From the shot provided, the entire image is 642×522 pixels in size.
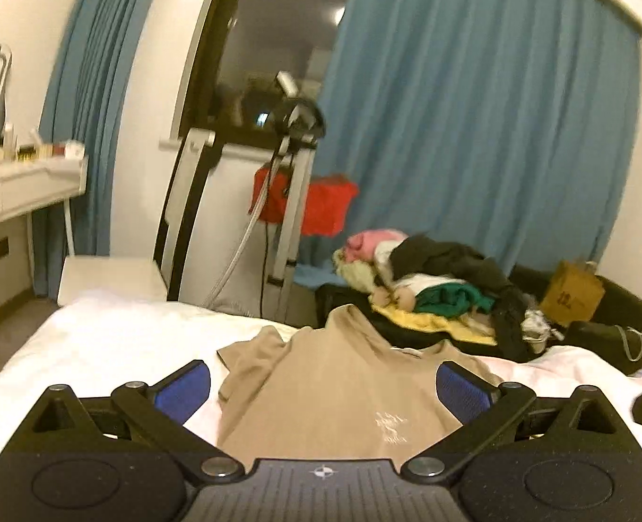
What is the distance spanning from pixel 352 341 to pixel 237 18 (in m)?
1.696

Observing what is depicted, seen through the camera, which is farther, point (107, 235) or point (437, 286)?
point (107, 235)

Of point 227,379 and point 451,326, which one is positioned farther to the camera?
point 451,326

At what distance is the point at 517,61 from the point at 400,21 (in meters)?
0.622

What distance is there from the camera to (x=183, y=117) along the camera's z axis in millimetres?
1568

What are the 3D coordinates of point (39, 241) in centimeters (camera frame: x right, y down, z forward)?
(-145.4, -12.8, 141.0)

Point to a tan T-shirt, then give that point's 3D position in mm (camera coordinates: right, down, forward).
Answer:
(335, 390), at (20, 171, 450)

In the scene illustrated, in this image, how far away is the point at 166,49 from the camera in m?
1.359

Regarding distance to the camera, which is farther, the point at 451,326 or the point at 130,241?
the point at 130,241

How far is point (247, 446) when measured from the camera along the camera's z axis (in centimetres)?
33.5

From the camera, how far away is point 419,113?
145.5 centimetres

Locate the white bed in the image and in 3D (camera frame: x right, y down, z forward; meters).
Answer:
[99,342], at (-0.314, 0.111, 0.422)

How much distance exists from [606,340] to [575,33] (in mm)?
1644

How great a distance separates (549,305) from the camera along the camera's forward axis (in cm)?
149.0

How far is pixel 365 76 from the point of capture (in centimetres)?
138.4

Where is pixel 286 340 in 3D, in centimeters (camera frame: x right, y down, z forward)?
(-5.6, 12.7, 55.8)

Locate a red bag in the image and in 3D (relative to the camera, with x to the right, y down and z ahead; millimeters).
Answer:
[316,205], at (-14, -189, 1203)

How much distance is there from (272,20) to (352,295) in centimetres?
139.5

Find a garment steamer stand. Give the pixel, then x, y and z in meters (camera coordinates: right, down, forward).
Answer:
(293, 186), at (-0.080, -0.215, 1.014)

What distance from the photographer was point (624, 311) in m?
1.233

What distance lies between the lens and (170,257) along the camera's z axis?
1.142m
